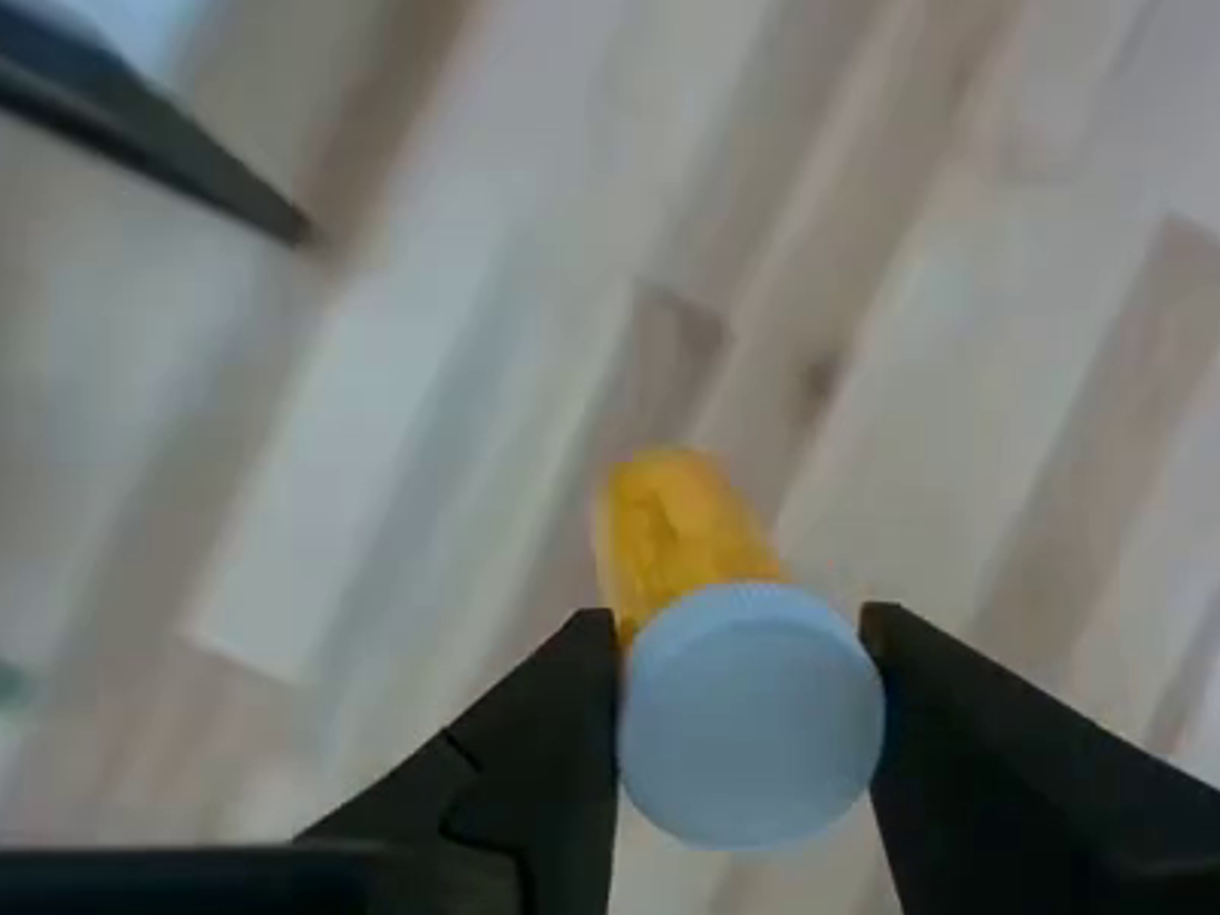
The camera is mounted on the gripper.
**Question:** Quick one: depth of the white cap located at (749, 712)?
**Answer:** 9.0 cm or so.

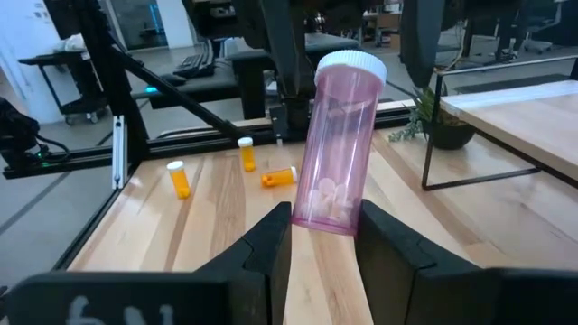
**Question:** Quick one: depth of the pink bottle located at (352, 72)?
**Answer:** 10.5 cm or so.

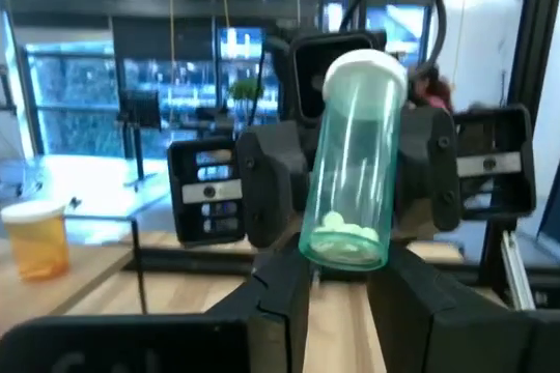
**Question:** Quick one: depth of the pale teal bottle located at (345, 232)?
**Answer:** 8.5 cm or so.

